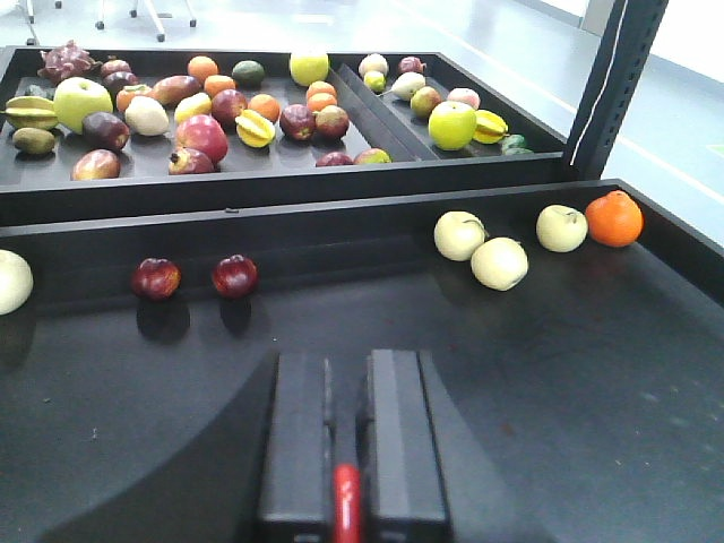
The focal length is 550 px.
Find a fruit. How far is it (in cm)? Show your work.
Pixel: (614, 217)
Edges: (603, 196), (625, 244)
Size in the image = √((625 - 603)² + (244 - 196)²) = 53 px
Actual size ≈ 9.1 cm
Distance from the camera = focal length × actual size / size in the image = 550 × 9.1 / 53 = 94.4 cm
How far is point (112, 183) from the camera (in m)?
0.874
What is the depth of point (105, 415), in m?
0.613
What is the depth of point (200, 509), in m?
0.070
